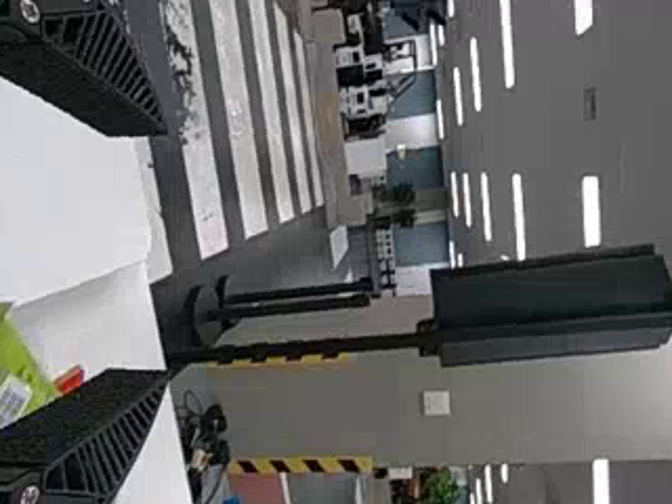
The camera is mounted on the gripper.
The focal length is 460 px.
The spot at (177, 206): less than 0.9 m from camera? No
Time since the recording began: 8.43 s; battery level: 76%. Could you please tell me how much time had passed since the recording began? 8.43 s
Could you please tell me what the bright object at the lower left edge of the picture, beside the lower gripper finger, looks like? It is a bright green item, possibly a package, with a white barcode label on it.
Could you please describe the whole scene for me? The picture is turned sideways and shows a large indoor space with strip lights on the ceiling, white stripes on a dark floor, and desks and plants in the background. Two black gripper fingers reach in from the left over a white surface, where part of a green item can be seen. Beyond it there is a black stand holding a large dark panel, with yellow and black striped tape nearby.
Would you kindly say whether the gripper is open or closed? The gripper is open, with a wide gap between its two black fingers.
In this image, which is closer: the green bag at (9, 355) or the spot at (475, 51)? The green bag at (9, 355)
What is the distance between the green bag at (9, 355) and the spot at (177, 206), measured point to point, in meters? 2.01 m
